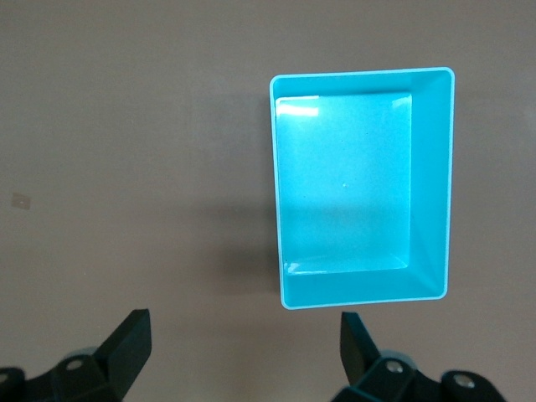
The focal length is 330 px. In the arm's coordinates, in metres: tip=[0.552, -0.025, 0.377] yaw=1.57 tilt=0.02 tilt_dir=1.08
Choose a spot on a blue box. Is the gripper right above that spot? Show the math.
Blue box: at (427, 184)
Going straight down, the gripper lands at: (257, 210)
Gap right in the image ≈ 0.262 m
Gap up in the image ≈ 0.041 m
Image right, in the arm's axes = (cos(yaw), sin(yaw)) = (cos(1.57), sin(1.57)) = (0.001, 1.000)
Image up, in the arm's axes = (-sin(yaw), cos(yaw)) = (-1.000, 0.001)
Move = gap right · image right + gap up · image up = 0.262 · (0.001, 1.000) + 0.041 · (-1.000, 0.001) = (-0.041, 0.262) m
New position = tip + move = (0.552, -0.025) + (-0.041, 0.262) = (0.511, 0.237) m
Length of the move = √((-0.041)² + 0.262²) = 0.265 m
Lined up (within 0.02 m)? 0.265 ≥ 0.02, so no
